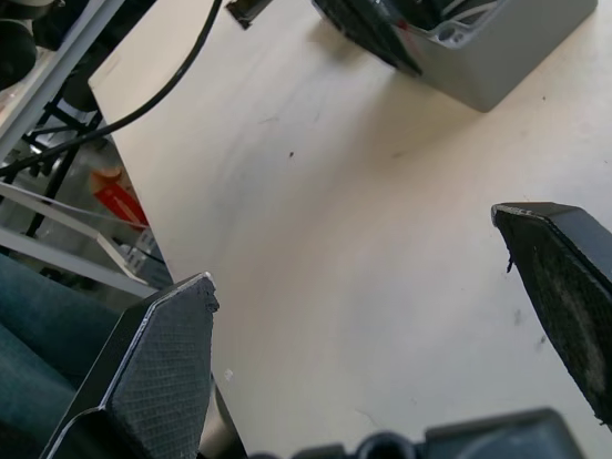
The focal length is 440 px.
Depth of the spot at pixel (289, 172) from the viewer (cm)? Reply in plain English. The distance between the lens and the spot at pixel (289, 172) is 24 cm.
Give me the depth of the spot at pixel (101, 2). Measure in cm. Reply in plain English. The camera depth at the spot at pixel (101, 2) is 113 cm.
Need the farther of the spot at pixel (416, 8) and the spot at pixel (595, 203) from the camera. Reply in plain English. Of the spot at pixel (416, 8) and the spot at pixel (595, 203), the camera is farther from the spot at pixel (416, 8).
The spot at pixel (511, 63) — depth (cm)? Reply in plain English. Along the camera's viewing axis, the spot at pixel (511, 63) is 17 cm out.
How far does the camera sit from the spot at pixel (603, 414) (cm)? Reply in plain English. Relative to the camera, the spot at pixel (603, 414) sits at a depth of 7 cm.
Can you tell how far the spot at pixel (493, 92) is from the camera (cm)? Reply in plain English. The camera is separated from the spot at pixel (493, 92) by 18 cm.
